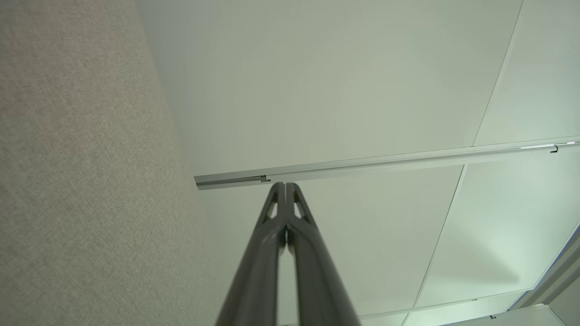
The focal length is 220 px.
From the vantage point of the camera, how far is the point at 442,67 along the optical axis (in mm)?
643

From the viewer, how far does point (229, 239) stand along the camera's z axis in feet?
3.097

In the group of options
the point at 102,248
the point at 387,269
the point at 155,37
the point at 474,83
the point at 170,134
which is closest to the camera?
the point at 102,248

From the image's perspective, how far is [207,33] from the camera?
56.6cm

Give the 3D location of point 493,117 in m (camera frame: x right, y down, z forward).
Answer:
(0.714, -0.192, 0.736)

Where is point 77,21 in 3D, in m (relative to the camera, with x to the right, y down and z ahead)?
(-0.191, -0.138, 0.191)

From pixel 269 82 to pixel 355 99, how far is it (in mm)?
270

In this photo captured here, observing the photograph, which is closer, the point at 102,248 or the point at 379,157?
the point at 102,248

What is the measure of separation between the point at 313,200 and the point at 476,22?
732mm

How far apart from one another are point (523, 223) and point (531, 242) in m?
0.209

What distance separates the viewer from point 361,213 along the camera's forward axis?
0.920 m

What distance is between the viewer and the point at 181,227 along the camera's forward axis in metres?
0.344

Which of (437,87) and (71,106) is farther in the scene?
(437,87)

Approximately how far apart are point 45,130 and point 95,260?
0.109 metres

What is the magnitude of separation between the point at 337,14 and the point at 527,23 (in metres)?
0.576

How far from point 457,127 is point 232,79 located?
2.494 ft

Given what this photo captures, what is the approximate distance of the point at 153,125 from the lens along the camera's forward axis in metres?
0.310

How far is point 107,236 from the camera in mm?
197

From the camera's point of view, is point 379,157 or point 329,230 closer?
point 379,157

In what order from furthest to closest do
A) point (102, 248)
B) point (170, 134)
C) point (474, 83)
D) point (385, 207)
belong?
point (385, 207) → point (474, 83) → point (170, 134) → point (102, 248)

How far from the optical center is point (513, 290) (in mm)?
1308

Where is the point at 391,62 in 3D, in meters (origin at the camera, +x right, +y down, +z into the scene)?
(0.302, -0.319, 0.632)

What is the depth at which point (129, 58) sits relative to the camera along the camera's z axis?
0.274m
